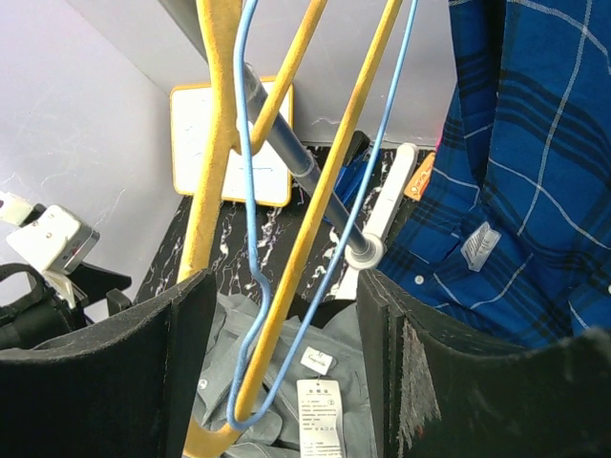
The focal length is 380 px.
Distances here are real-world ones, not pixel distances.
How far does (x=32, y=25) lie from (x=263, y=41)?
35.9 cm

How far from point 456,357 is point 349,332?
40.5 cm

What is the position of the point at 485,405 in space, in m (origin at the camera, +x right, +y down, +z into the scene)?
(0.027, 0.027, 0.057)

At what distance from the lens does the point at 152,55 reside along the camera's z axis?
67.0 cm

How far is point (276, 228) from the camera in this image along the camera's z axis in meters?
0.662

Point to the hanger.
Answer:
(250, 191)

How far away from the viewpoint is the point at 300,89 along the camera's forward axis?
2.012 ft

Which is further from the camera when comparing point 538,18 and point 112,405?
point 538,18

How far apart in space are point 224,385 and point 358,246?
0.236 metres

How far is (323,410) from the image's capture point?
1.331 feet

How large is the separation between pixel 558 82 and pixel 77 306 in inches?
14.86

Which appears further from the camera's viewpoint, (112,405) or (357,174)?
(357,174)

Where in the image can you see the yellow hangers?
[329,182]

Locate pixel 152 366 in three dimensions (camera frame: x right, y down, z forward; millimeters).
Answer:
(-34, 30, 82)

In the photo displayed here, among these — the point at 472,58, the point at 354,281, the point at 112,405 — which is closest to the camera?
the point at 112,405

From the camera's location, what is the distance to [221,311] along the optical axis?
20.50 inches

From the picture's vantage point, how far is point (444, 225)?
495 millimetres

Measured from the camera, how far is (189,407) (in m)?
0.112

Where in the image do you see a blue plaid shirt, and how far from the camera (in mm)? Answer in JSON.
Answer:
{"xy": [535, 172], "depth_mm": 273}

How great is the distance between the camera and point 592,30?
0.175m
